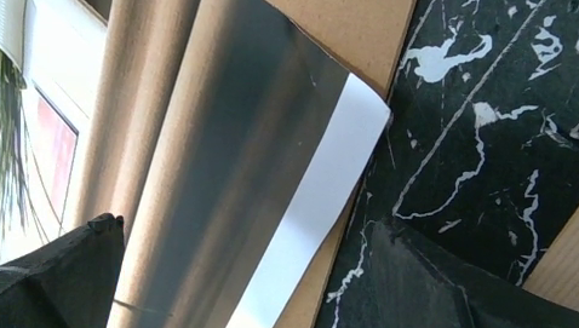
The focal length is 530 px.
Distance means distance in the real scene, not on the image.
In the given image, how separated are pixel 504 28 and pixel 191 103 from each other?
108 millimetres

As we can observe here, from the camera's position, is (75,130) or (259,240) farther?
(75,130)

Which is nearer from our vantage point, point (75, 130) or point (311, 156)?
point (311, 156)

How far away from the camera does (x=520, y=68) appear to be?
0.12 metres

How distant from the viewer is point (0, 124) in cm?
29.8

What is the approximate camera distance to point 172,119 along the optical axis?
19.8cm

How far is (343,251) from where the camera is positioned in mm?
167

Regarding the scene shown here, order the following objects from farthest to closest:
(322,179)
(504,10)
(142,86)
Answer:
(142,86)
(322,179)
(504,10)

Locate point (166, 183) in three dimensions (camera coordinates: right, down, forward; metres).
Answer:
(-0.050, 0.008, 0.210)

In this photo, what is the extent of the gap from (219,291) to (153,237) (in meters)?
0.04

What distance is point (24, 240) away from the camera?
314 mm

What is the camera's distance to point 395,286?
123mm

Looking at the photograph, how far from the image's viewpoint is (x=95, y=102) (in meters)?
0.23

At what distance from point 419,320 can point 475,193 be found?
44mm

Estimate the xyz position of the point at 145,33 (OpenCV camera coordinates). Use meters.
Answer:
(-0.054, -0.049, 0.196)

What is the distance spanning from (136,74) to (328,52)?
0.298 ft

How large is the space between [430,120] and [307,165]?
4.2cm

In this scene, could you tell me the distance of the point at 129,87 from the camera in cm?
21.1

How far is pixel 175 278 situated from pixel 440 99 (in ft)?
0.45

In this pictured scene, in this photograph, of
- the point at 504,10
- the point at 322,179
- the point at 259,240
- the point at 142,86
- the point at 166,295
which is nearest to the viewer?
the point at 504,10

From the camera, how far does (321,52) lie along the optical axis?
5.90 inches

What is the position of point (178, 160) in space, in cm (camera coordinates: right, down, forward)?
(-4.3, -0.1, 20.1)

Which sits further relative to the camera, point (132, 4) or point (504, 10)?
point (132, 4)
